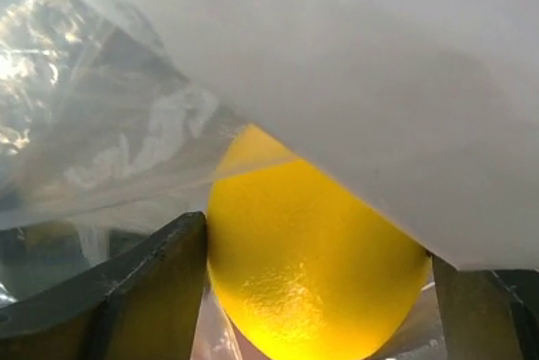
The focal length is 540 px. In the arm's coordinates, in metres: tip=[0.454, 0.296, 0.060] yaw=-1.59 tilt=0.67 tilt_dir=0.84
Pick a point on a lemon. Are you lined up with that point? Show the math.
Lemon: at (308, 288)
Where the gripper would land, going straight down: (320, 228)
Gap right in the image ≈ 0.005 m, ignoring height (the point only appears left of the landing spot because of the viewpoint)
Gap up in the image ≈ -0.009 m
Image right, in the arm's axes = (cos(yaw), sin(yaw)) = (cos(-1.59), sin(-1.59)) = (-0.019, -1.000)
Image up, in the arm's axes = (-sin(yaw), cos(yaw)) = (1.000, -0.019)
Move = gap right · image right + gap up · image up = 0.005 · (-0.019, -1.000) + (-0.009) · (1.000, -0.019) = (-0.009, -0.005) m
Goal = tip + move = (0.454, 0.296) + (-0.009, -0.005) = (0.445, 0.291) m
Length of the move = √((-0.009)² + (-0.005)²) = 0.010 m
Lined up (within 0.02 m)? 0.010 < 0.02, so yes
